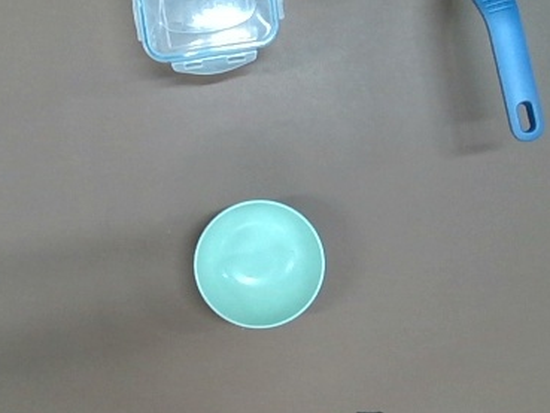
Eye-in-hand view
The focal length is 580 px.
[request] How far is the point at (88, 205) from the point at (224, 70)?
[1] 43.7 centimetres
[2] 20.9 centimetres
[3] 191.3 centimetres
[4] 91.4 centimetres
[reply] [2]
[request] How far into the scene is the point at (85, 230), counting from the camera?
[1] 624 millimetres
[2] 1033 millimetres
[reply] [1]
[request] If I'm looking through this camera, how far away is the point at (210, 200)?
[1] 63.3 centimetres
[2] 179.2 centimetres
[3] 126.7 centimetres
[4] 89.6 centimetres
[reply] [1]
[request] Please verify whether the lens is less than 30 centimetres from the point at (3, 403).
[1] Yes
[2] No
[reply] [2]
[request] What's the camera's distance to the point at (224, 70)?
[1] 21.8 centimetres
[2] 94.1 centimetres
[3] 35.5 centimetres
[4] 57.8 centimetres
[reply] [4]
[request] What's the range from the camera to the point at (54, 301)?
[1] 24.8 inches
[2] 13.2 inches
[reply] [1]
